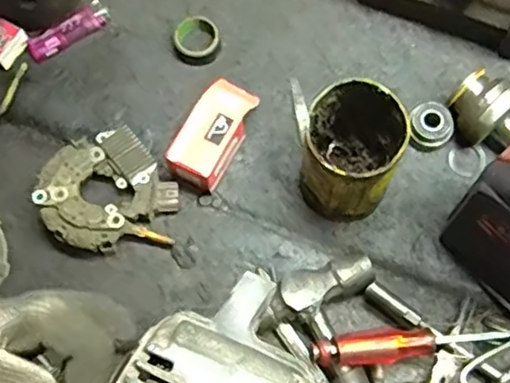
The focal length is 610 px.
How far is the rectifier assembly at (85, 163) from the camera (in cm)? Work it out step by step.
Opposite edges: (30, 193), (178, 192)
Real size ~ 12.5 cm
Apparent size = sqrt((178 - 30)**2 + (193 - 192)**2) = 148 px
Distance from the camera = focal length * real size / apparent size = 610 * 12.5 / 148 = 51.5 cm
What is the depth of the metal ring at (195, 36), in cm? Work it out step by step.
Opposite edges: (171, 40), (220, 40)
Real size ~ 4.5 cm
Apparent size = 220 - 171 = 49 px
Distance from the camera = focal length * real size / apparent size = 610 * 4.5 / 49 = 56.0 cm
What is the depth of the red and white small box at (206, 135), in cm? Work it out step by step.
Opposite edges: (238, 86), (183, 180)
Real size ~ 9.4 cm
Apparent size = sqrt((238 - 183)**2 + (180 - 86)**2) = 109 px
Distance from the camera = focal length * real size / apparent size = 610 * 9.4 / 109 = 52.6 cm
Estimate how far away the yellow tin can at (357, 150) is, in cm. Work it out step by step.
Opposite edges: (348, 78), (348, 221)
Real size ~ 11.4 cm
Apparent size = 221 - 78 = 143 px
Distance from the camera = focal length * real size / apparent size = 610 * 11.4 / 143 = 48.6 cm
